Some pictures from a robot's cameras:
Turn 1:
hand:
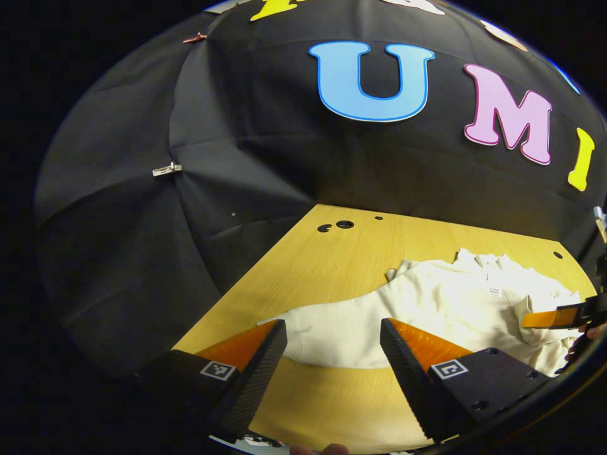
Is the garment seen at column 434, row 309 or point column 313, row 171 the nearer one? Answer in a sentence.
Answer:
Comparing how far the garment seen at column 434, row 309 and point column 313, row 171 are from the camera, the nearer is the garment seen at column 434, row 309.
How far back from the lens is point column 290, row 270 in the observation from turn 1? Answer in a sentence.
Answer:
The scene depth at point column 290, row 270 in the observation from turn 1 is 41.5 cm.
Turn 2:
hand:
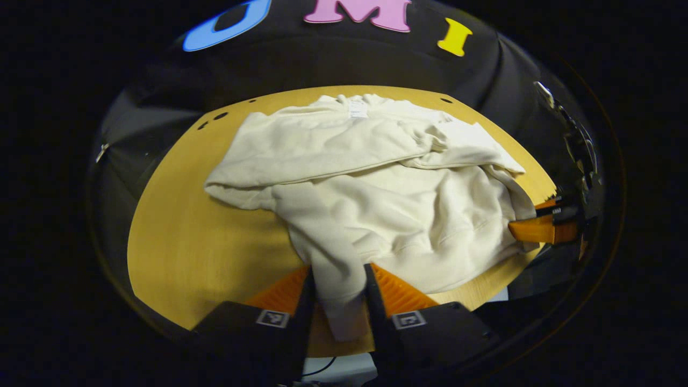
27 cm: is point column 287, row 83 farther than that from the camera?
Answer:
yes
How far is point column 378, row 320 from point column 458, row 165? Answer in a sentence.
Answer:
The distance of point column 378, row 320 from point column 458, row 165 is about 20.4 cm.
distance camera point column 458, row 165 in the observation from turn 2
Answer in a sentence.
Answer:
Point column 458, row 165 in the observation from turn 2 lies at roughly 17.6 cm from the camera.
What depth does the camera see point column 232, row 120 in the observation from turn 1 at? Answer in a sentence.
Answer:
The z-distance from the camera to point column 232, row 120 in the observation from turn 1 is 56.4 cm.
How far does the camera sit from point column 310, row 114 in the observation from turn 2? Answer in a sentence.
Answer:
Point column 310, row 114 in the observation from turn 2 sits 29.9 cm from the camera.
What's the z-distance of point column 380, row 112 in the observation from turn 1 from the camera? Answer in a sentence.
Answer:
Point column 380, row 112 in the observation from turn 1 has a depth from the camera of 42.5 cm.
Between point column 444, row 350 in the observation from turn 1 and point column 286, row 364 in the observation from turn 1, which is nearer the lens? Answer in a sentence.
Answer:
From the camera's viewpoint, the closer of point column 286, row 364 in the observation from turn 1 and point column 444, row 350 in the observation from turn 1 is point column 444, row 350 in the observation from turn 1.
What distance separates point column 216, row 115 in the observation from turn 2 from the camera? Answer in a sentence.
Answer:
In camera coordinates, point column 216, row 115 in the observation from turn 2 has a depth of 42.3 cm.
